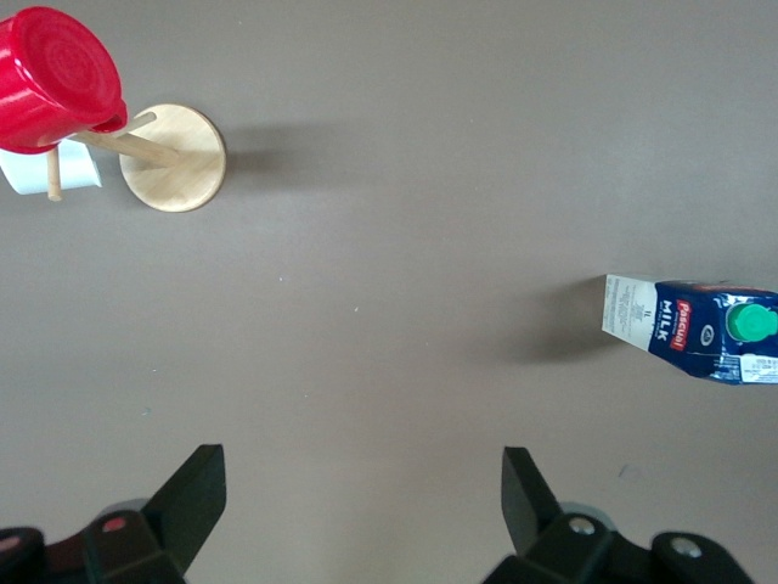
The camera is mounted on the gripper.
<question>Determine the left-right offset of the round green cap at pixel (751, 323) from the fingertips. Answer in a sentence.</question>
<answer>That's 30.2 cm right.</answer>
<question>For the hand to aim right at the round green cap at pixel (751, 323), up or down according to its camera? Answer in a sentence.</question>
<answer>Go up.</answer>
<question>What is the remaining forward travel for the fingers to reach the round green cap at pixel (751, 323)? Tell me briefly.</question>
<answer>21.8 cm from the fingertips.</answer>
